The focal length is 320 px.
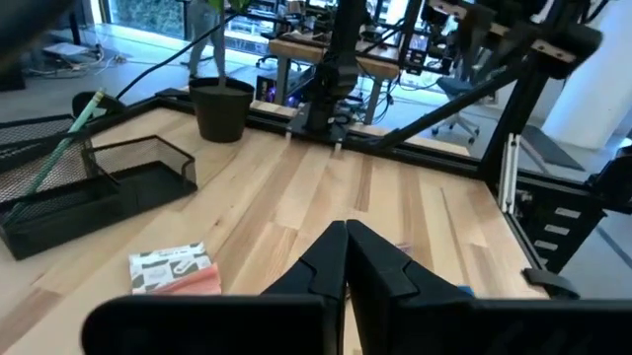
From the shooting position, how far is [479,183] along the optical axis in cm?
64.1

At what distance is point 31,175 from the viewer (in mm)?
371

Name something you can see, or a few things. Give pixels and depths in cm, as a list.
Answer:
- teal pen (59, 148): 34.9 cm

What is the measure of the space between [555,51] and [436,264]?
0.917 feet

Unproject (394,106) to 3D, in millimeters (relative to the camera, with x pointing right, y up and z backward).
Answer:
(830, 802, -3485)

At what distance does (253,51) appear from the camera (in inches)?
176.02

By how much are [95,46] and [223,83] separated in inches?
168.70

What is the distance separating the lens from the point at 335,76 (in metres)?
0.604

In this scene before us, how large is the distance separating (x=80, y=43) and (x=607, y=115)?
6.135 m

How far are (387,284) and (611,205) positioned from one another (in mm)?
788

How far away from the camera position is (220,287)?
324mm

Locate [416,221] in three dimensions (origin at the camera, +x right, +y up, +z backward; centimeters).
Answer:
(14.9, -6.2, -48.7)

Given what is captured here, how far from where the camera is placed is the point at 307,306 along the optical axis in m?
0.035

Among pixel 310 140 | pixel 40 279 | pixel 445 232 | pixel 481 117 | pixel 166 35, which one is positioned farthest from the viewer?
pixel 166 35

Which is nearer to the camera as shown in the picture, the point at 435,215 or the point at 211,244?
the point at 211,244

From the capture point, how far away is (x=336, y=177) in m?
0.566

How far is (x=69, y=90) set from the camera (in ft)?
9.457
